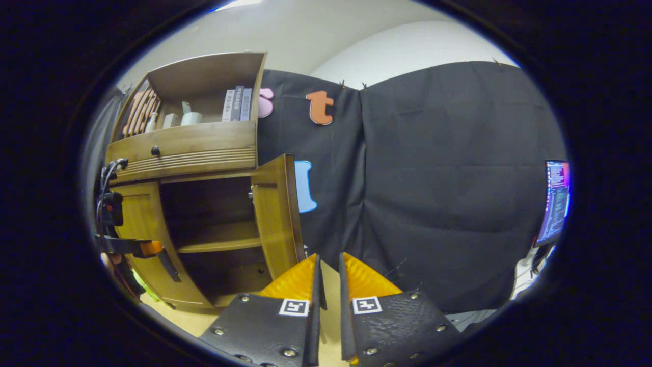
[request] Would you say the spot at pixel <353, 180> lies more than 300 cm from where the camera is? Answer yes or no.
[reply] no
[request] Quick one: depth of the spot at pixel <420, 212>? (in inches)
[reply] 29.1 in
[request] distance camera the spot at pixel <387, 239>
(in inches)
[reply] 34.4 in
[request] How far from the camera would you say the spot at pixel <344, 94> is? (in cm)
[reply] 132.8 cm
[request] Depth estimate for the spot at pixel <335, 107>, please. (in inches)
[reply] 49.3 in
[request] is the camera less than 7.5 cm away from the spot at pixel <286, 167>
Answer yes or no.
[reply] no
